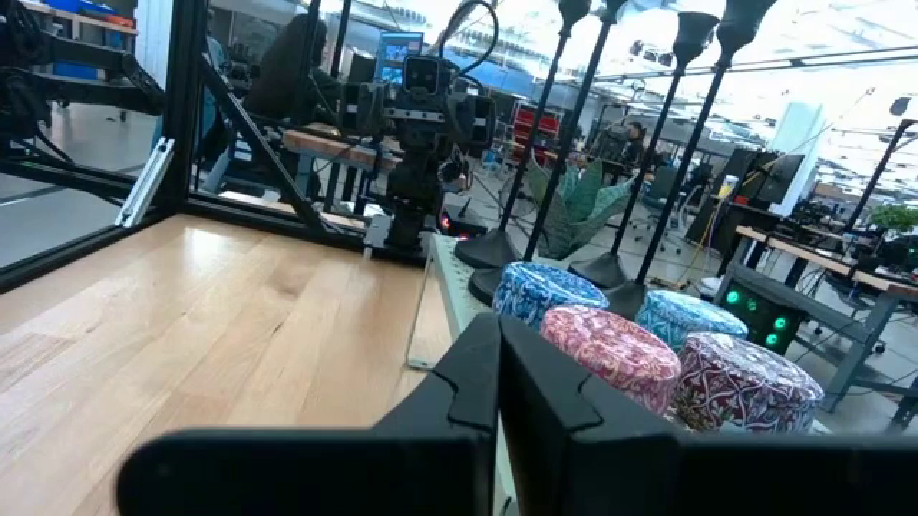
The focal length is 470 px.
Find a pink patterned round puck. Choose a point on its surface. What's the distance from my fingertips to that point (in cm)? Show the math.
Where the fingertips would meet: pixel (502, 333), depth ≈ 10.9 cm
Pink patterned round puck: pixel (600, 338), depth ≈ 18.4 cm
Forward = object depth - fingertip depth = 18.4 - 10.9 = 7.5 cm
Right of the fingertips ≈ 4.6 cm
Down from the fingertips ≈ 1.5 cm
Total distance = sqrt(forward^2 + right^2 + down^2) = sqrt(7.5^2 + 4.6^2 + 1.5^2) = 8.9 cm
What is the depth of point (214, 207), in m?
0.716
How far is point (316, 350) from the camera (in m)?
0.446
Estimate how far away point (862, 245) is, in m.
2.821
